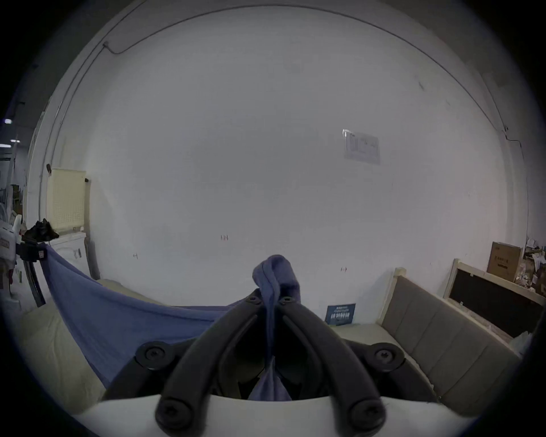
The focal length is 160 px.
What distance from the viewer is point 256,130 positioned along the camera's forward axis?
0.711m

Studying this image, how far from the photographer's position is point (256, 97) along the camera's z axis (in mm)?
694

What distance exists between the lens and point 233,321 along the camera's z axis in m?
0.069

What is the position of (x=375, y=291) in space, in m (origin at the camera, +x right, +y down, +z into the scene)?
(0.603, 0.426, 0.763)

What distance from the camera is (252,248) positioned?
755mm

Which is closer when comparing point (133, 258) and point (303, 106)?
point (303, 106)

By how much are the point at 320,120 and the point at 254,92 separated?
382mm

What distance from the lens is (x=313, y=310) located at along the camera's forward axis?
77.4 cm

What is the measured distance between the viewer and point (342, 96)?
0.686m

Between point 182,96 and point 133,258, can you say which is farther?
point 133,258

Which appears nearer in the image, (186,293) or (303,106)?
(303,106)

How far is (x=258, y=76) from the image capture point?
680 mm

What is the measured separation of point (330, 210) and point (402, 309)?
647mm

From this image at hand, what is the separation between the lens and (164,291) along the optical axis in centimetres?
78.0

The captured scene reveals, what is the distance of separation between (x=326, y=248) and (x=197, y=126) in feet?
2.999

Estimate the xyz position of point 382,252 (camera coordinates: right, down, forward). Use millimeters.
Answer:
(603, 187, 749)

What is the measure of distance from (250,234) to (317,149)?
1.695 ft

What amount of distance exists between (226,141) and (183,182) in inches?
11.85

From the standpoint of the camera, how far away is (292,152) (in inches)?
28.32

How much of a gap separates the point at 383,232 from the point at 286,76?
3.353 feet

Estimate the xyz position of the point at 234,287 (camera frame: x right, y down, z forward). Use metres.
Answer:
(-0.200, 0.351, 0.769)
